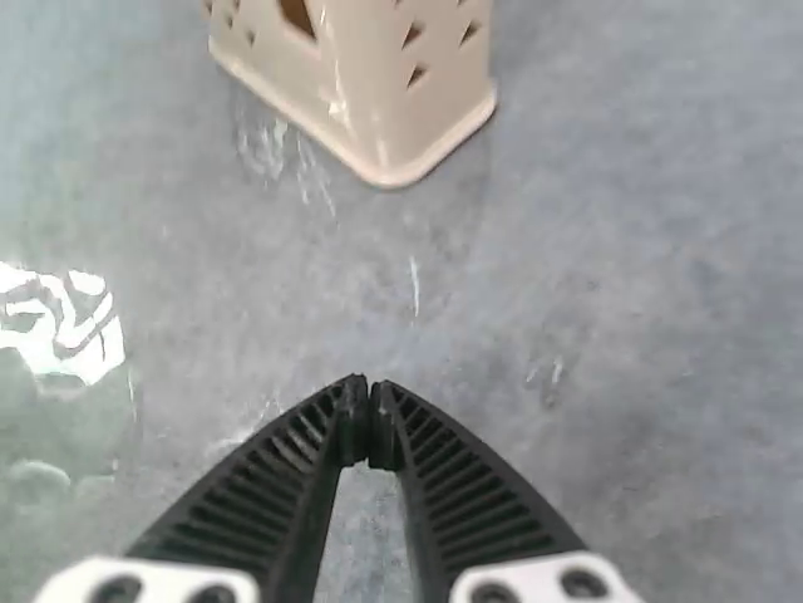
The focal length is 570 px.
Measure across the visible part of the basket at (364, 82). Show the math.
Real span: about 10.9 cm
Edges: (255, 94), (496, 94)
Span in pixels = 496 - 255 = 241 px
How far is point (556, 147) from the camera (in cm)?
23.1
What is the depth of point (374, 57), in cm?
19.0
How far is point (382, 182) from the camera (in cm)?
23.2
